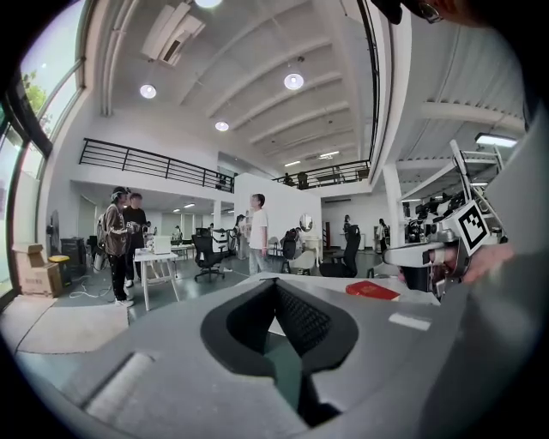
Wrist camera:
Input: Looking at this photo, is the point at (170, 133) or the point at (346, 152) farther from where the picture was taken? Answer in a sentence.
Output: For the point at (170, 133) versus the point at (346, 152), the deeper object is the point at (346, 152).
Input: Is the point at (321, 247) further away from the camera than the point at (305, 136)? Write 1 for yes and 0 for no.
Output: 0
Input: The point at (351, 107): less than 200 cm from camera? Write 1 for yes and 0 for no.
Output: 0
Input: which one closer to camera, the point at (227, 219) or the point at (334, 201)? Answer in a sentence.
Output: Depth-wise, of the point at (227, 219) and the point at (334, 201), the nearer is the point at (334, 201).
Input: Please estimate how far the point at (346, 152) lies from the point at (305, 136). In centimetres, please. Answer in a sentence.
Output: The distance separating the point at (346, 152) and the point at (305, 136) is roughly 306 cm.
